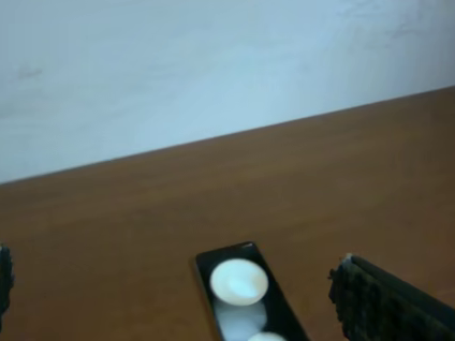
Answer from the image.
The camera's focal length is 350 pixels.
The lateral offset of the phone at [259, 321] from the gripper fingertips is 7 cm to the right.
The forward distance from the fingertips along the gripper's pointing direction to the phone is 14 cm.
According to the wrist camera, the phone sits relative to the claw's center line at 20 cm down.
